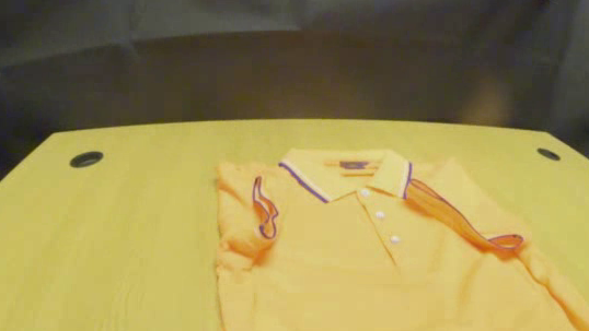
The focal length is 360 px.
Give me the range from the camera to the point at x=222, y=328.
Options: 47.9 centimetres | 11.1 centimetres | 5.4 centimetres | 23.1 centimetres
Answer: 23.1 centimetres
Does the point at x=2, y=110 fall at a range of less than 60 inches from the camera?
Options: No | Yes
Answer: Yes
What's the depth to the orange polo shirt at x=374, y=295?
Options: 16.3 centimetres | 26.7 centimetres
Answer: 26.7 centimetres
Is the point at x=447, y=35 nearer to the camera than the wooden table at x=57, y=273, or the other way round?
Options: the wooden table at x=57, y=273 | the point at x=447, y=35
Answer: the wooden table at x=57, y=273
